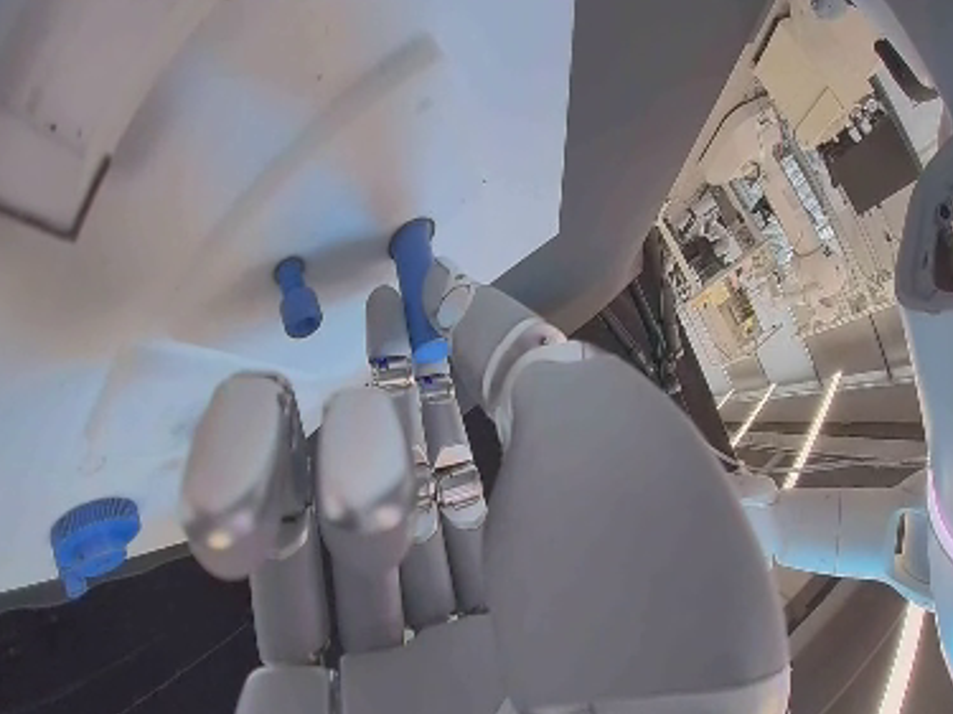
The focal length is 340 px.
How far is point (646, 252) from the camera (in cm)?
60.7
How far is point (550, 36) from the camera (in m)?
0.091
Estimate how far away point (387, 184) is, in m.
0.105
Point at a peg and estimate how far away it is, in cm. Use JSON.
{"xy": [298, 296], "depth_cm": 9.5}
